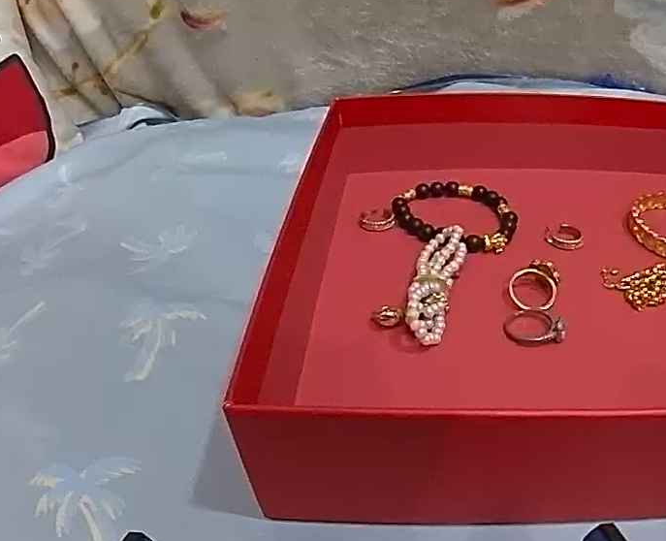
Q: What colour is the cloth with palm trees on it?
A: The cloth is light blue.
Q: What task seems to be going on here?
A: Sorting or storing jewellery
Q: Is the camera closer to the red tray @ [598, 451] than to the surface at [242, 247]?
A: Yep
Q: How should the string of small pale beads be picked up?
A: Grip it gently around the middle, without pulling on the strands
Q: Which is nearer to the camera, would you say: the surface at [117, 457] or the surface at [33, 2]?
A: Should be the surface at [117, 457].
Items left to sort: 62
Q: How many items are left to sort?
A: There are 62 items left to sort.
